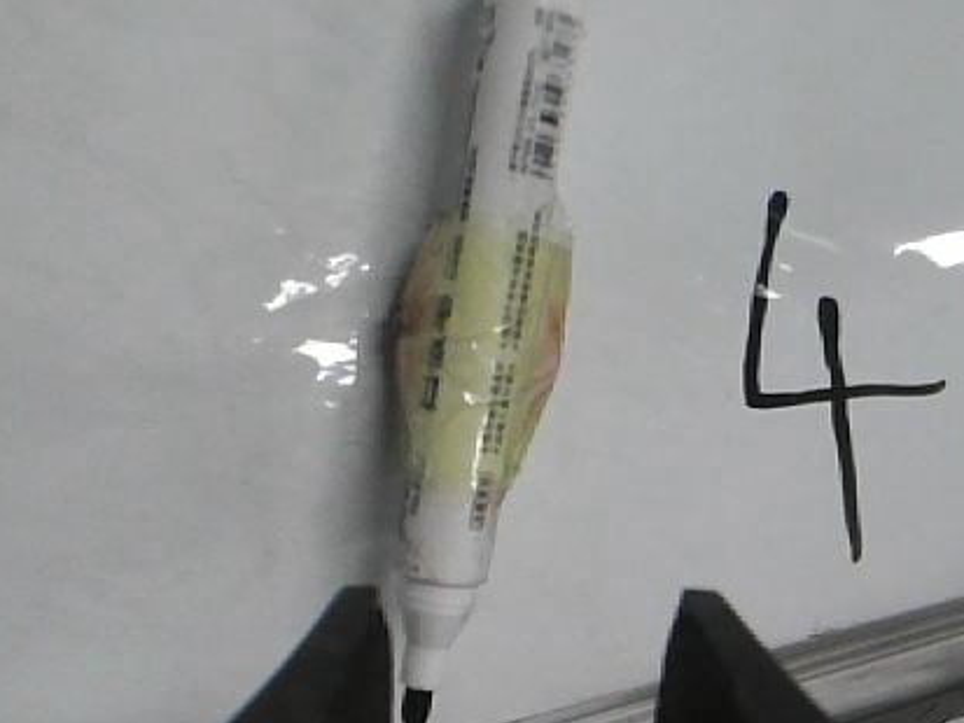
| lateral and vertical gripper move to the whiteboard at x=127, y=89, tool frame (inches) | left 2, up 2 |
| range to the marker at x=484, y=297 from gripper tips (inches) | 3 |
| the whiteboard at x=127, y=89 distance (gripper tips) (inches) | 4 |
